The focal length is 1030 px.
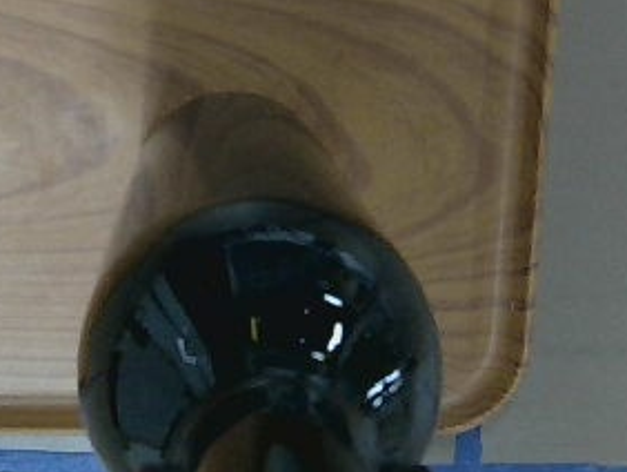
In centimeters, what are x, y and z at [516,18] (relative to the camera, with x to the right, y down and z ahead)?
(6.9, -7.4, 35.3)

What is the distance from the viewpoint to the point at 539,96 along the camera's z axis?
14.25 inches

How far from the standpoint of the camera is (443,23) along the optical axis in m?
0.350

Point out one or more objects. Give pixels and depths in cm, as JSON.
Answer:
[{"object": "bottle", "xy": [265, 346], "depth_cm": 18.2}]

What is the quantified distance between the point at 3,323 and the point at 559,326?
0.201m

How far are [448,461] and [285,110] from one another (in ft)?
0.491

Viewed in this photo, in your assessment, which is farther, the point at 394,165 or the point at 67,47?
the point at 394,165

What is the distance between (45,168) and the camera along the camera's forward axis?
1.133 feet

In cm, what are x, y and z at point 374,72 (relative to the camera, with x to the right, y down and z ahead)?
(2.1, -5.6, 35.2)

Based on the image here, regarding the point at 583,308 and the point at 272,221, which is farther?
the point at 583,308

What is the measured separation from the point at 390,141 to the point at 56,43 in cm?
11.9

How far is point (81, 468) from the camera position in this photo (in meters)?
0.378

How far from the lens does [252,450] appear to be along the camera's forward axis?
15.7 cm

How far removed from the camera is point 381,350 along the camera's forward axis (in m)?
0.191

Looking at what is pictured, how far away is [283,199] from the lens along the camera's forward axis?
20.3cm

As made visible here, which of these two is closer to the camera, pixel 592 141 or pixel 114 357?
pixel 114 357

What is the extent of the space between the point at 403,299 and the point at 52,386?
0.675 feet

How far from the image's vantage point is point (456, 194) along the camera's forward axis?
1.204 ft
